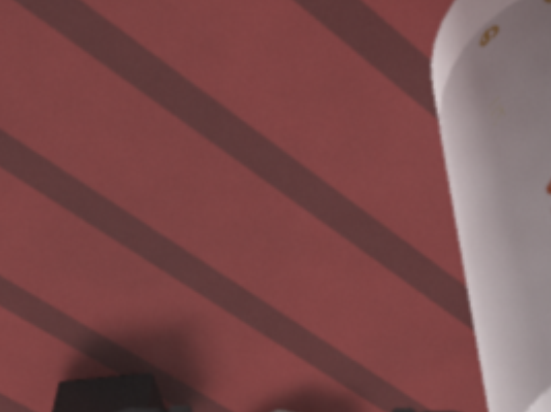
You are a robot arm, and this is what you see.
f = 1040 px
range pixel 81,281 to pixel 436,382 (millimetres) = 91
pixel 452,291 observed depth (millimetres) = 241
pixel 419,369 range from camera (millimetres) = 260
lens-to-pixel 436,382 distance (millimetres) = 263
